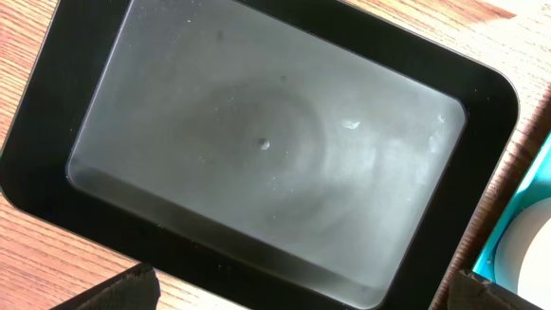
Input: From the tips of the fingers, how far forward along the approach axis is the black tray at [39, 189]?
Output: about 0.105 metres
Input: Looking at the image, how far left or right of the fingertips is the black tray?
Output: left by 0.175 metres
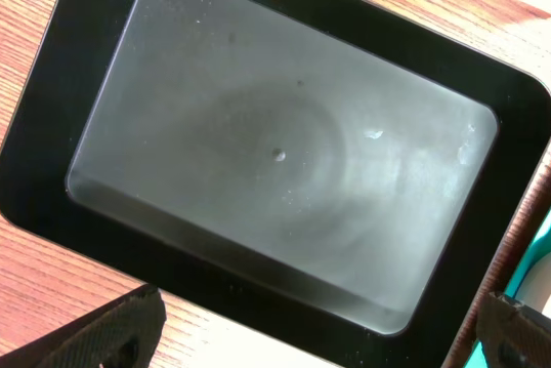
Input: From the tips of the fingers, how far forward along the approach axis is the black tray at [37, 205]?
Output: about 0.104 metres
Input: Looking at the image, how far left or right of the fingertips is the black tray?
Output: left by 0.173 metres
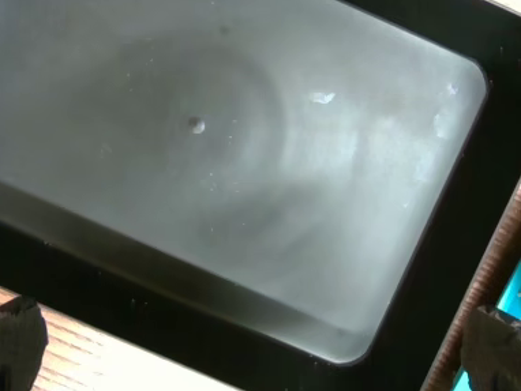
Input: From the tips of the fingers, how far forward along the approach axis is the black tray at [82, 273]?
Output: about 0.101 metres
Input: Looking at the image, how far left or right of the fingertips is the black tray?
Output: left by 0.084 metres
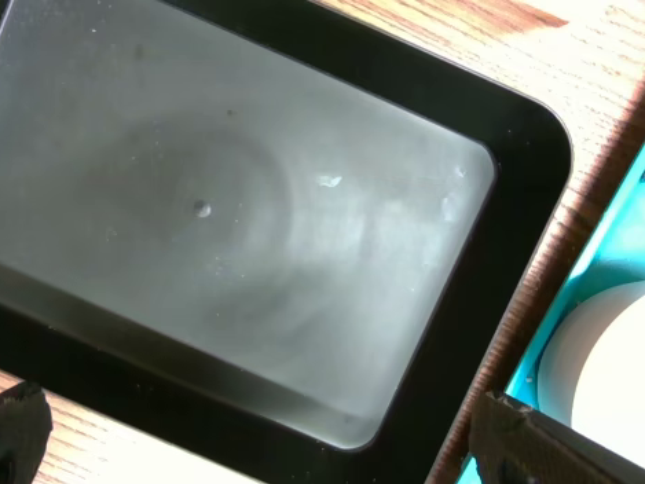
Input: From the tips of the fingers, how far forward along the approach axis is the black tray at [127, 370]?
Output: about 0.101 metres
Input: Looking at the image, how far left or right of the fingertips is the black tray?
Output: left by 0.066 metres
